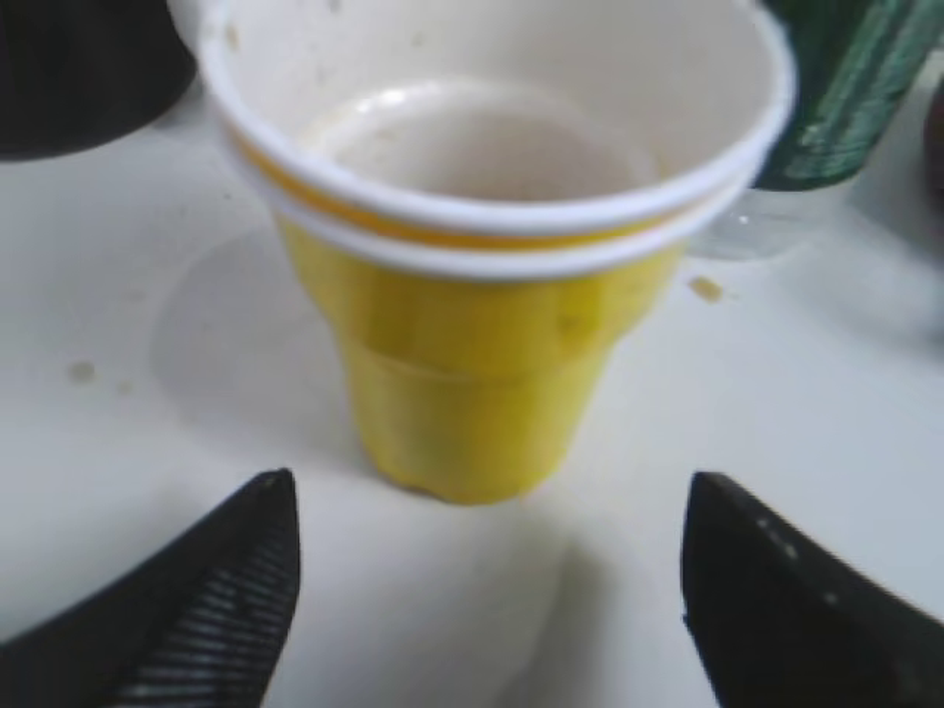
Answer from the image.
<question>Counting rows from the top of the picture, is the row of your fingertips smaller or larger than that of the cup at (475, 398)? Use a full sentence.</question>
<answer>The row number is larger for the fingertips.</answer>
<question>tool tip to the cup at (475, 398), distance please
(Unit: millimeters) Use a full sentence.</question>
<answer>The Euclidean distance from the gripper fingertips to the cup at (475, 398) is 29 mm.</answer>
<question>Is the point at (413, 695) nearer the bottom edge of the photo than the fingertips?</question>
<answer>Yes.</answer>
